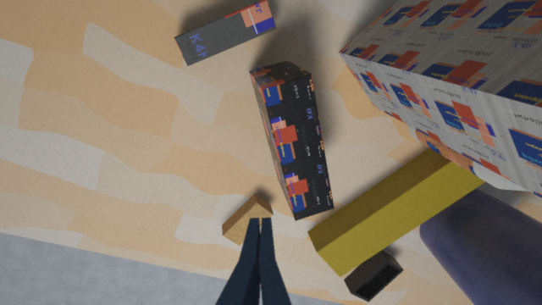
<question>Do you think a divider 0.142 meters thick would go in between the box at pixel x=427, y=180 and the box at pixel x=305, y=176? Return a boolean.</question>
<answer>false</answer>
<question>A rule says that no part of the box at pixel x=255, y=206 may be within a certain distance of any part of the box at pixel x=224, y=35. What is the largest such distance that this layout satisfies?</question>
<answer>0.168 meters</answer>
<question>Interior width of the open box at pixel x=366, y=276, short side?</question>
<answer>0.034 meters</answer>
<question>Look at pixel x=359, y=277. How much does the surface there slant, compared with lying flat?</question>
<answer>89 deg</answer>
